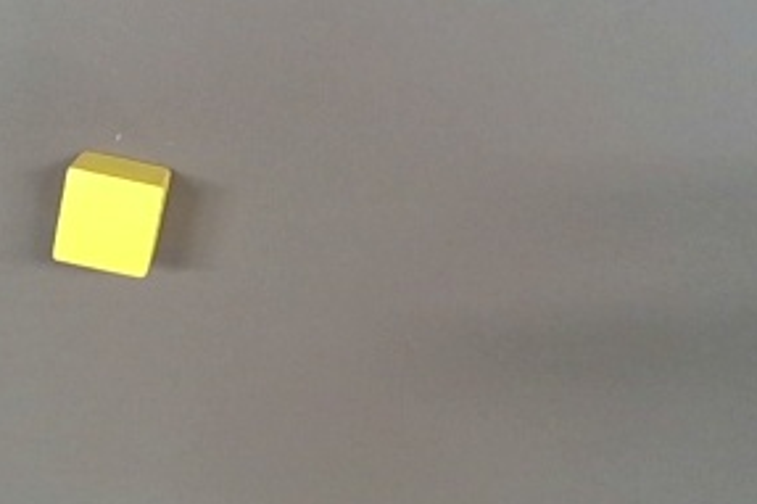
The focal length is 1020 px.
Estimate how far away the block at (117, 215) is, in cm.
51.5
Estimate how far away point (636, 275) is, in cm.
57.9
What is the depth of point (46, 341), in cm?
58.5
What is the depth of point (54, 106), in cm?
55.2
